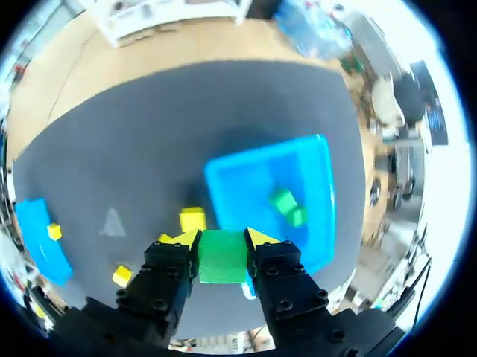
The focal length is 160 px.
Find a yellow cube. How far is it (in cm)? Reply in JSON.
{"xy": [192, 216], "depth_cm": 20.9}
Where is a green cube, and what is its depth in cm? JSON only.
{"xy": [282, 198], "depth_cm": 22.0}
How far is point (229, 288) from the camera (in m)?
0.259
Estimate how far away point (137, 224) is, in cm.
22.7
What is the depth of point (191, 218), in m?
0.208
